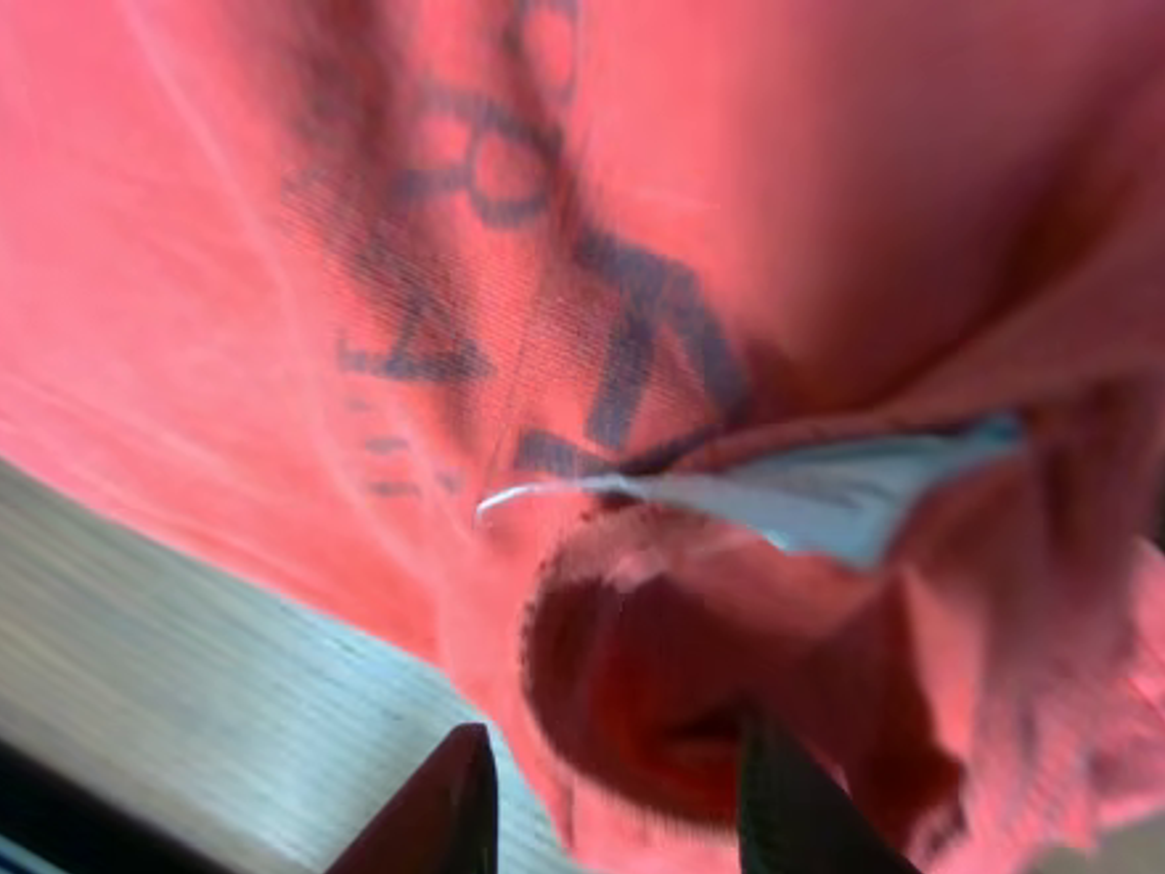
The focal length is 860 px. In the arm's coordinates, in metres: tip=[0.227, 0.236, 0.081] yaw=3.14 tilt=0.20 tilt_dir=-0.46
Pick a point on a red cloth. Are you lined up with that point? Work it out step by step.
Red cloth: at (912, 234)
Going straight down, the gripper lands at: (691, 493)
Offset right in the picture ≈ 0.036 m
Offset up in the picture ≈ 0.054 m
Picture right, in the arm's axes = (cos(yaw), sin(yaw)) = (cos(3.14), sin(3.14)) = (-1.000, 0.002)
Picture up, in the arm's axes = (-sin(yaw), cos(yaw)) = (-0.002, -1.000)
Move = offset right * picture right + offset up * picture up = 0.036 * (-1.000, 0.002) + 0.054 * (-0.002, -1.000) = (-0.036, -0.054) m
Goal = tip + move = (0.227, 0.236) + (-0.036, -0.054) = (0.191, 0.182) m
Distance to move = sqrt((-0.036)^2 + (-0.054)^2) = 0.065 m
Lined up (within 0.02 m)? 0.065 >= 0.02, so no
